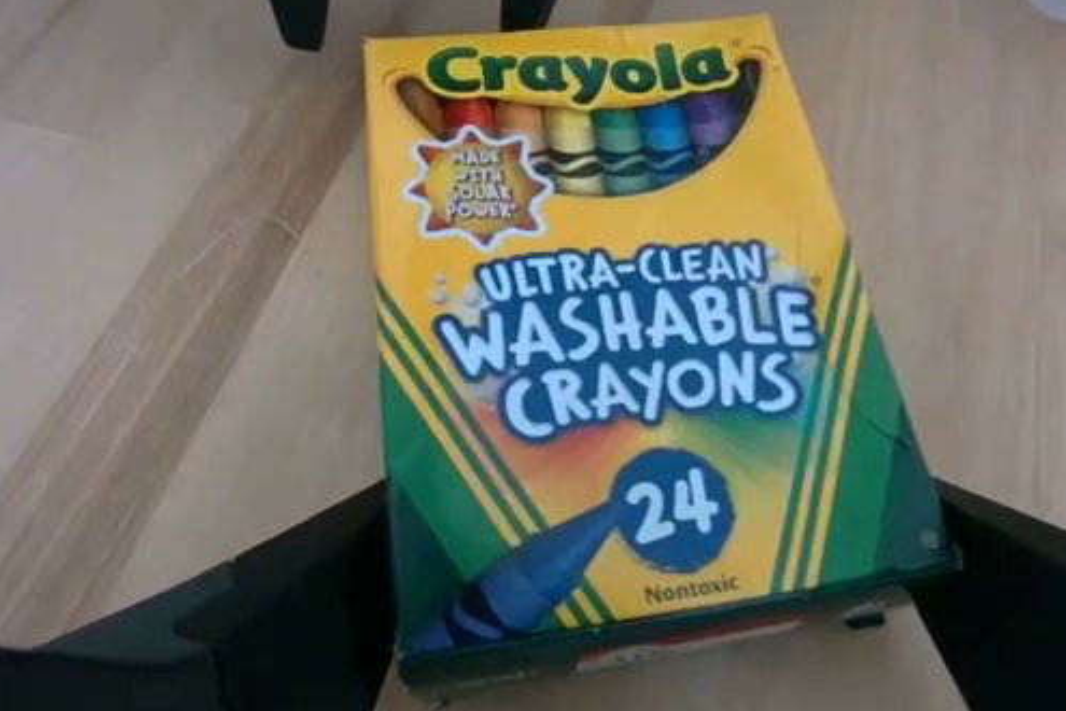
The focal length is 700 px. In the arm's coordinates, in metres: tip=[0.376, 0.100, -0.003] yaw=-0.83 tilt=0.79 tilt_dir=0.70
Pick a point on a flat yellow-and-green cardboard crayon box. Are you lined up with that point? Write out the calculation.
Flat yellow-and-green cardboard crayon box: pixel (636, 343)
Where the gripper would land if it went straight down: (653, 499)
Error right in the picture ≈ -0.004 m
Error up in the picture ≈ 0.016 m
Picture right, in the arm's axes = (cos(yaw), sin(yaw)) = (cos(-0.83), sin(-0.83)) = (0.675, -0.738)
Picture up, in the arm's axes = (-sin(yaw), cos(yaw)) = (0.738, 0.675)
Move = error right × picture right + error up × picture up = -0.004 × (0.675, -0.738) + 0.016 × (0.738, 0.675) = (0.009, 0.014) m
Goal = tip + move = (0.376, 0.100) + (0.009, 0.014) = (0.385, 0.114) m
Length of the move = √(0.009² + 0.014²) = 0.017 m
Lined up (within 0.02 m)? 0.017 < 0.02, so yes
